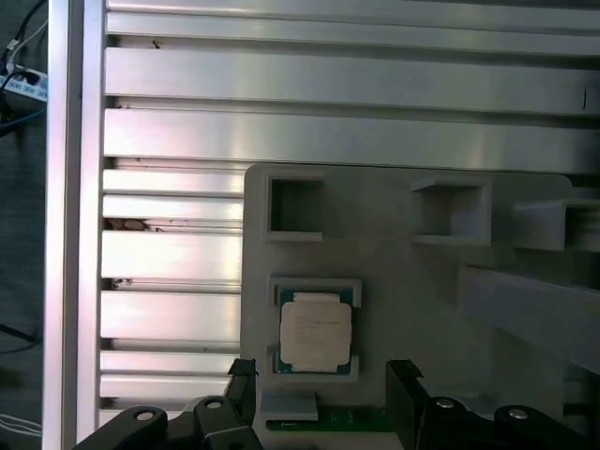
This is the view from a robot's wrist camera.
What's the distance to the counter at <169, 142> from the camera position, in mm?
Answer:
roughly 241 millimetres
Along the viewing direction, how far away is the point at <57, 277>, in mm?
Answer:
roughly 239 millimetres
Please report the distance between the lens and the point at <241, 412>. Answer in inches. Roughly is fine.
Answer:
roughly 4 inches
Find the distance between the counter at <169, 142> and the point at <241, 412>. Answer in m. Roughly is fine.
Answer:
roughly 0.18 metres
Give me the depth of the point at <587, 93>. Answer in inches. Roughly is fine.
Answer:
roughly 10 inches
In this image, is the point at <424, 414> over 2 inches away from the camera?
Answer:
yes
